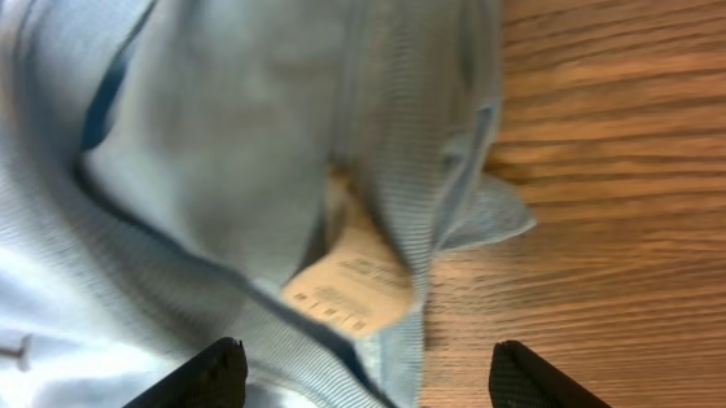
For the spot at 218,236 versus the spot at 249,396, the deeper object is the spot at 249,396.
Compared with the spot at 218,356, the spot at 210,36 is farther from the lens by 4.6cm.
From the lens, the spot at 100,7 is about 12.7cm away.
